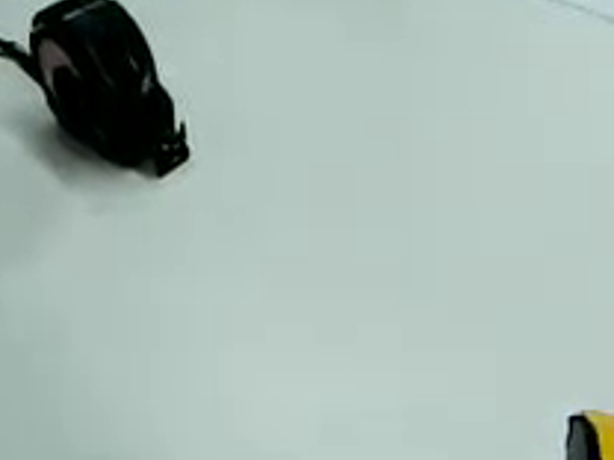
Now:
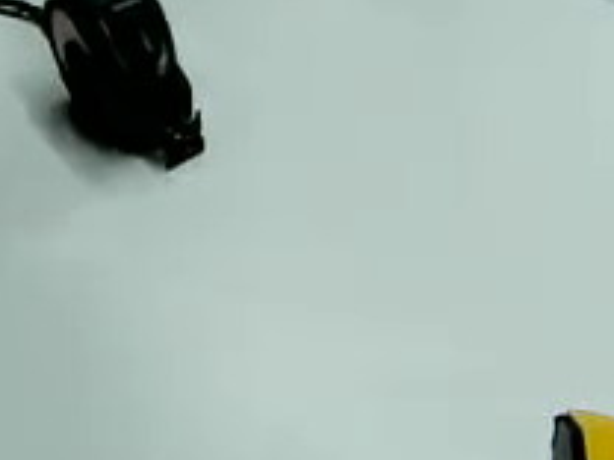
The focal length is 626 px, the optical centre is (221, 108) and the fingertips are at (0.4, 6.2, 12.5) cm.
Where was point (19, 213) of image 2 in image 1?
[21, 228]
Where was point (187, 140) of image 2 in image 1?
[174, 149]
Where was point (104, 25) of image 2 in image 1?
[92, 49]
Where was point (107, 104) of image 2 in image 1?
[99, 121]
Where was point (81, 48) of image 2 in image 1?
[71, 72]
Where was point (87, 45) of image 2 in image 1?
[77, 69]
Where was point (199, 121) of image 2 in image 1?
[183, 132]
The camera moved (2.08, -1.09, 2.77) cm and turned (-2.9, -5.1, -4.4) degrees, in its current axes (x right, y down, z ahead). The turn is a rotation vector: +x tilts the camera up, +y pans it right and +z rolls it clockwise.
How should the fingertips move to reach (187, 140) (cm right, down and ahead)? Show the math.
Match in image 1: (174, 149)
Lens distortion: small
Corrected for the turn = (174, 149) rotated by (2.9, 5.1, 4.4) degrees = (228, 116)
Parallax in x = 228 − 187 = 41 px
Pixels from centre = 228 − 221 = 7 px
Depth = (focal length × move right − pixels from centre × move ahead) ÷ parallax = (626 × 2.08 − 7 × 2.77) ÷ 41 = (1302.08 − 19.39) ÷ 41 = 1282.69 ÷ 41 = 31.3 cm
Right of the camera = (x − centre x) × depth ÷ focal length = (187 − 221) × 31.3 ÷ 626 = -1.7 cm
Down from the camera = (y − centre y) × depth ÷ focal length = (140 − 108) × 31.3 ÷ 626 = 1.6 cm
From the fingertips = (right, down, depth) − fingertips = (-1.7, 1.6, 31.3) − (0.4, 6.2, 12.5) = (-2.1, -4.6, 18.8) cm
Between the fingers? no
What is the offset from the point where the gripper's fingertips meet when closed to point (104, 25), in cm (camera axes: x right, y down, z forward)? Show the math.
Match in image 1: (92, 49)
Lens distortion: small
Corrected for the turn = (92, 49) rotated by (2.9, 5.1, 4.4) degrees = (155, 10)
Parallax in x = 155 − 104 = 51 px
Pixels from centre = 155 − 221 = -66 px
Depth = (focal length × move right − pixels from centre × move ahead) ÷ parallax = (626 × 2.08 − (-66) × 2.77) ÷ 51 = (1302.08 − (-182.82)) ÷ 51 = 1484.9 ÷ 51 = 29.1 cm
Right of the camera ≈ -5.5 cm
Down from the camera ≈ -4.0 cm
From the fingertips = (right, down, depth) − fingertips = (-5.5, -4.0, 29.1) − (0.4, 6.2, 12.5) = (-5.9, -10.2, 16.6) cm
Between the fingers? no
